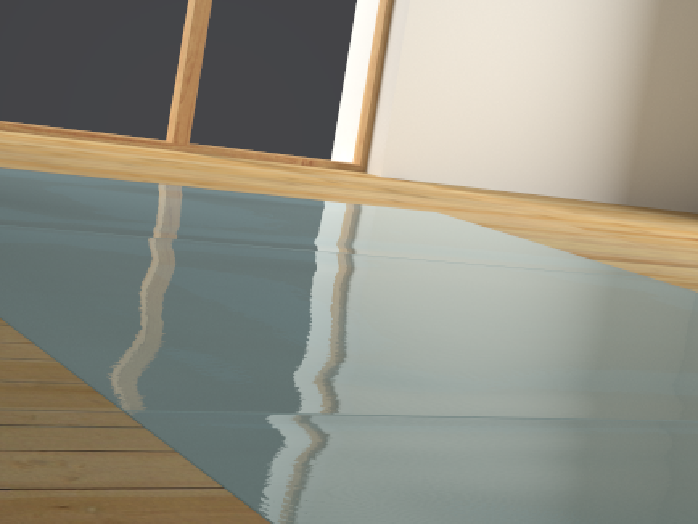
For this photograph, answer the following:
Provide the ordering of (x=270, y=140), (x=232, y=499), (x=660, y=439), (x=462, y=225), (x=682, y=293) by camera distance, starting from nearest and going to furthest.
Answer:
(x=232, y=499) → (x=660, y=439) → (x=682, y=293) → (x=462, y=225) → (x=270, y=140)

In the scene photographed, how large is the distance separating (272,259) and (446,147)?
334 centimetres

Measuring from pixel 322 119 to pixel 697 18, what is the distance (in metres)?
2.20

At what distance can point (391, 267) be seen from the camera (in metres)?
3.71

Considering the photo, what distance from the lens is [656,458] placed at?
2214mm

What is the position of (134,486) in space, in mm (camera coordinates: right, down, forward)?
(-243, 251, 1635)

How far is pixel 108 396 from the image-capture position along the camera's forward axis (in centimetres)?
198

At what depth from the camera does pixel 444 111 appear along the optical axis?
21.9ft

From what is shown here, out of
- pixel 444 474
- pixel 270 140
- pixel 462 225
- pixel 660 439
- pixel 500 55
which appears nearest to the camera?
pixel 444 474

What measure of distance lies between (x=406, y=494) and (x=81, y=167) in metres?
3.19

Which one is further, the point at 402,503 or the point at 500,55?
the point at 500,55

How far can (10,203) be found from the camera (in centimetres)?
366

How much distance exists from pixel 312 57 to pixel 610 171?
1782 millimetres

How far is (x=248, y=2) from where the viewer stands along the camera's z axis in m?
6.16

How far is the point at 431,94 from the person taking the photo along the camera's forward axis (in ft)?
21.7

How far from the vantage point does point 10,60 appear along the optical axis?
18.5 ft

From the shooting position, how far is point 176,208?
4.15 meters

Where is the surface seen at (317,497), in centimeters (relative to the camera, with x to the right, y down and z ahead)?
(-4, 27, 172)

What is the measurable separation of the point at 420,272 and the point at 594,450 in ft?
5.11

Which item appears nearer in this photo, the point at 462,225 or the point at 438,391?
the point at 438,391

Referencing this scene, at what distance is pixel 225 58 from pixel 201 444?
14.7 ft

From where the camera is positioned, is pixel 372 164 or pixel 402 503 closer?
pixel 402 503

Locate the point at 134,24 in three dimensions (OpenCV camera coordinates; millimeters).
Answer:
(-901, -993, 5892)
